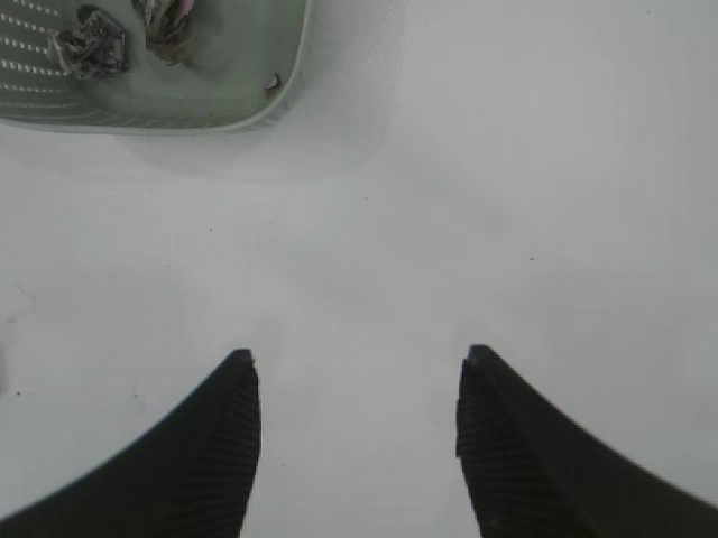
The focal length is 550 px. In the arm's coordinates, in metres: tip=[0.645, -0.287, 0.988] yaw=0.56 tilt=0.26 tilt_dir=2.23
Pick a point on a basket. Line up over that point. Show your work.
Basket: at (212, 107)
Spot straight below the gripper: (358, 236)
Offset right in the picture ≈ -0.081 m
Offset up in the picture ≈ 0.072 m
Picture right, in the arm's axes = (cos(yaw), sin(yaw)) = (cos(0.56), sin(0.56)) = (0.847, 0.531)
Picture up, in the arm's axes = (-sin(yaw), cos(yaw)) = (-0.531, 0.847)
Move = offset right · picture right + offset up · picture up = -0.081 · (0.847, 0.531) + 0.072 · (-0.531, 0.847) = (-0.107, 0.018) m
Goal = tip + move = (0.645, -0.287) + (-0.107, 0.018) = (0.538, -0.269) m
Distance to move = √((-0.107)² + 0.018²) = 0.109 m
Lined up before the move (within 0.02 m)? 0.109 ≥ 0.02, so no
